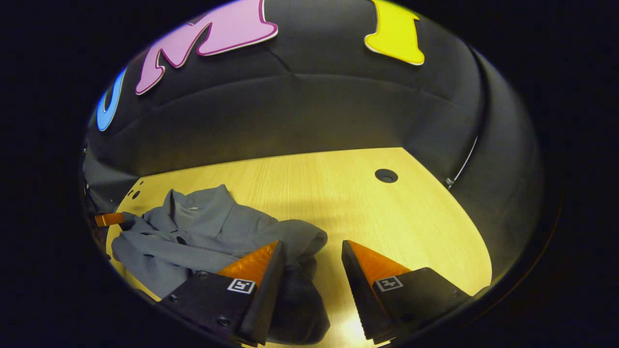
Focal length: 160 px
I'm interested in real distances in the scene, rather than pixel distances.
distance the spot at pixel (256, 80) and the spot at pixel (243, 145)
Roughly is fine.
approximately 19cm
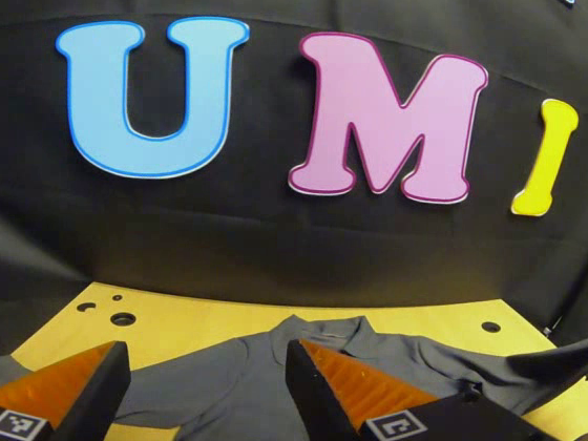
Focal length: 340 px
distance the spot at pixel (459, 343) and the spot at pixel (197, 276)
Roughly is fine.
approximately 61cm
